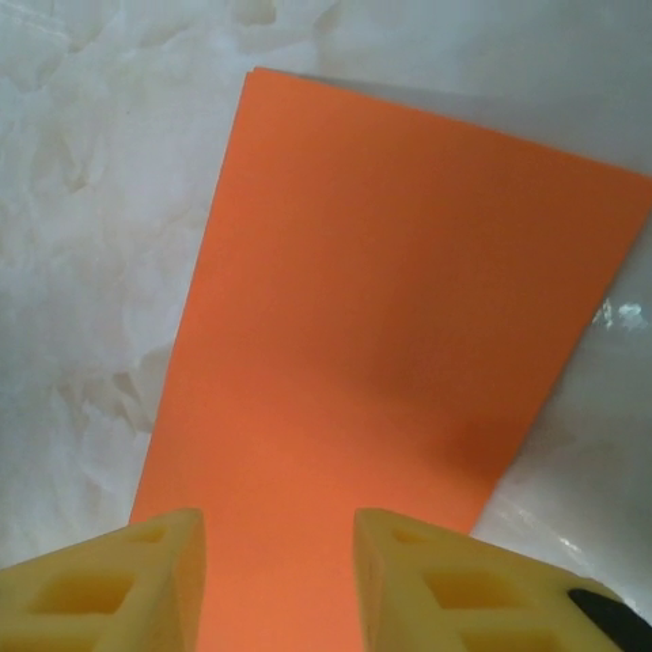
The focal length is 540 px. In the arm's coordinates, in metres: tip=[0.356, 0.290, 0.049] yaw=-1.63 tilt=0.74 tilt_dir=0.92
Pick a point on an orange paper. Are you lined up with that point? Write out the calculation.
Orange paper: at (405, 270)
Spot straight below the gripper: (382, 474)
Gap right in the picture ~ 0.006 m
Gap up in the picture ~ 0.046 m
Picture right, in the arm's axes = (cos(yaw), sin(yaw)) = (cos(-1.63), sin(-1.63)) = (-0.059, -0.998)
Picture up, in the arm's axes = (-sin(yaw), cos(yaw)) = (0.998, -0.059)
Move = gap right * picture right + gap up * picture up = 0.006 * (-0.059, -0.998) + 0.046 * (0.998, -0.059) = (0.046, -0.009) m
New position = tip + move = (0.356, 0.290) + (0.046, -0.009) = (0.402, 0.281) m
Distance to move = sqrt(0.046**2 + (-0.009)**2) = 0.047 m
Lined up (within 0.02 m)? 0.047 >= 0.02, so no
